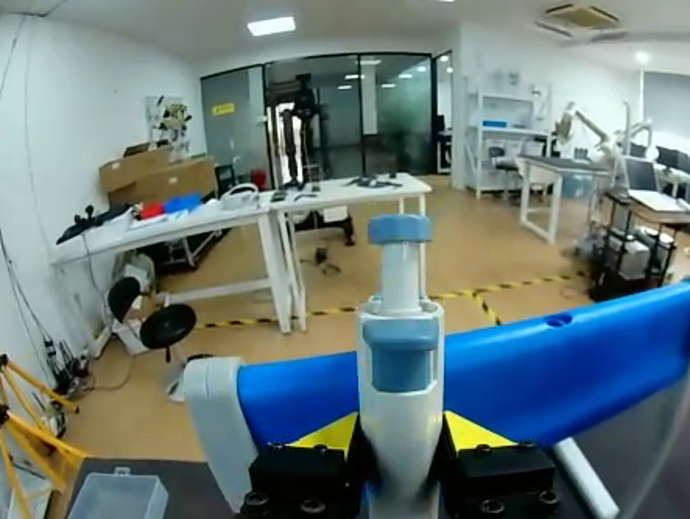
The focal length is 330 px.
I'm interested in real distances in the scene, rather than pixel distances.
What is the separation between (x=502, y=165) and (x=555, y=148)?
3.798 feet

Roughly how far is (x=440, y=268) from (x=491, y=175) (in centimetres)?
234.0

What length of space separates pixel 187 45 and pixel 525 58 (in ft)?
15.693

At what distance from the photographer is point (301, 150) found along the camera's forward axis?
2.850 metres

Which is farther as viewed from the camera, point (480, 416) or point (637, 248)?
point (637, 248)

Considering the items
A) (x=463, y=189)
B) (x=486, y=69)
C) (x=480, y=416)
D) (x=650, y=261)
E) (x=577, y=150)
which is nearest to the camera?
(x=480, y=416)

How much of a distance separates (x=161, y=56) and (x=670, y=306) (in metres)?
4.972

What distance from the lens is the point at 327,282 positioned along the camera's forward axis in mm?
2387

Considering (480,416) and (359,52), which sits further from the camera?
(359,52)

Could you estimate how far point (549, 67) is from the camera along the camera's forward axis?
3.561 m

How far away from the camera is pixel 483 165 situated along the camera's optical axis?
3959 mm

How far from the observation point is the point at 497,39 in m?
3.473

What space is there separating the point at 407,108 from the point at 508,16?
8.026 feet

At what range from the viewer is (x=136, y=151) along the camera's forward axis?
289.3 centimetres

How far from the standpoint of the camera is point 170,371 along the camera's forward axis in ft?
5.410

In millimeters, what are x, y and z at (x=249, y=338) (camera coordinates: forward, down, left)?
(1872, 456, 574)

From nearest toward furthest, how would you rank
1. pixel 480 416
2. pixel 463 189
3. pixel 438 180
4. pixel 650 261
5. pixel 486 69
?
pixel 480 416 < pixel 650 261 < pixel 486 69 < pixel 463 189 < pixel 438 180

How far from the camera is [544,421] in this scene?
11.7cm

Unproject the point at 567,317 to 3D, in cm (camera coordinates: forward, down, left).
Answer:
(11.8, 2.4, -9.6)

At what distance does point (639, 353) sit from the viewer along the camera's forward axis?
11.6 cm

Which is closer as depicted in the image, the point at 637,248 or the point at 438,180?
the point at 637,248

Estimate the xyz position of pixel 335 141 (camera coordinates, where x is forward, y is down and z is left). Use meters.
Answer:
(5.339, -1.993, 0.204)

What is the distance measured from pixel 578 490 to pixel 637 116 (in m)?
6.615
